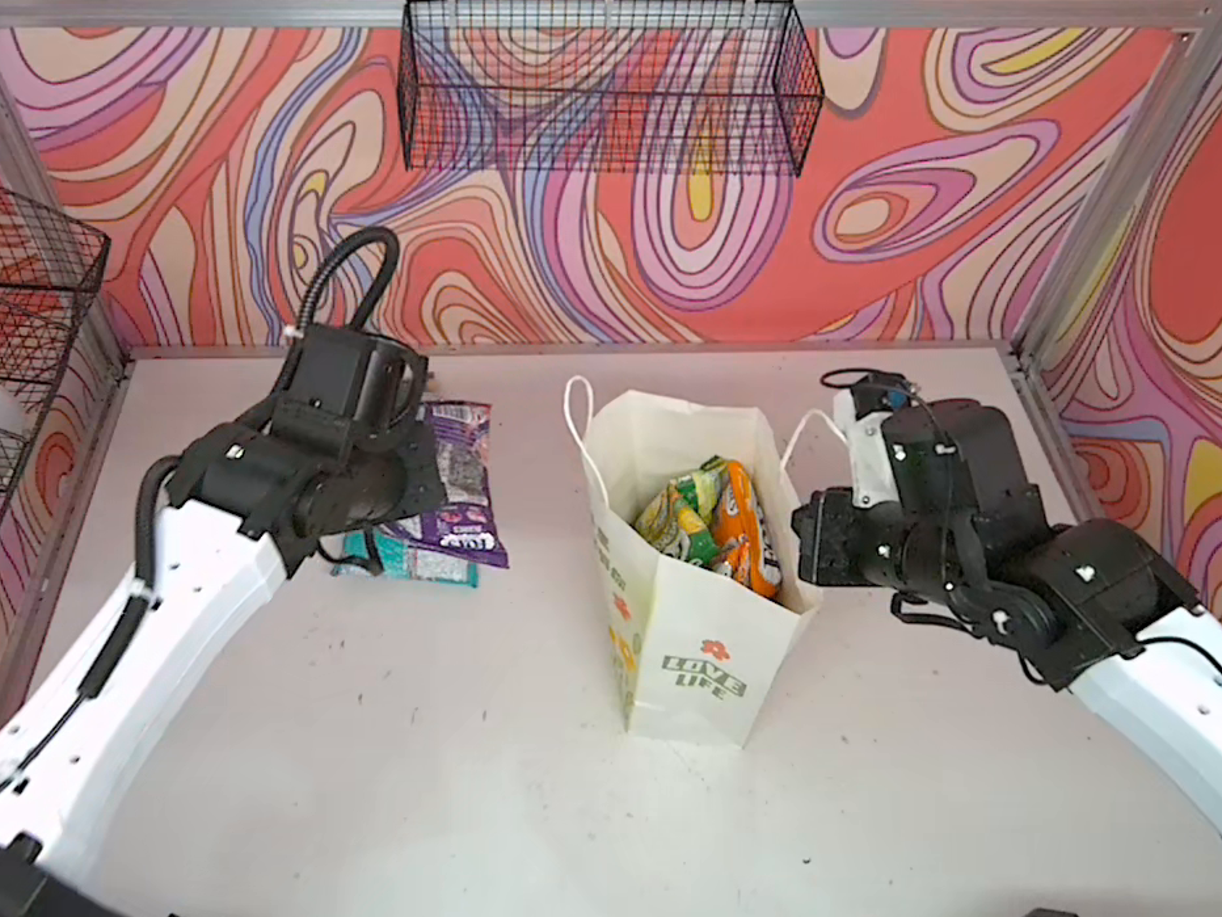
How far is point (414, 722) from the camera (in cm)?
92.1
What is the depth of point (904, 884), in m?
0.827
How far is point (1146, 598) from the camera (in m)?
0.489
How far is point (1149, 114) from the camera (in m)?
1.014
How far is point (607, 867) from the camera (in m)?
0.839
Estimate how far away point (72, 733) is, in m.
0.431
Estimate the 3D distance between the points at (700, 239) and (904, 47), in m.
0.296
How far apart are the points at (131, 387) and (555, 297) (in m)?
0.544
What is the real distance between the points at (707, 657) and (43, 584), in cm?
74.1
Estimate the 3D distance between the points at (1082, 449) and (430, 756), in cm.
87.7
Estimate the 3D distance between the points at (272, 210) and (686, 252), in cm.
49.7
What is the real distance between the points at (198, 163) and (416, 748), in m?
0.674
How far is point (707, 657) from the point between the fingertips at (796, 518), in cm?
14.2
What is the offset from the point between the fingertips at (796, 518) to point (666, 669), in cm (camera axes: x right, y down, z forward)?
-9.2, 13.5, 7.0
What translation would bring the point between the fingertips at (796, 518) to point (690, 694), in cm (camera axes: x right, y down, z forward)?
-7.0, 16.0, 8.4
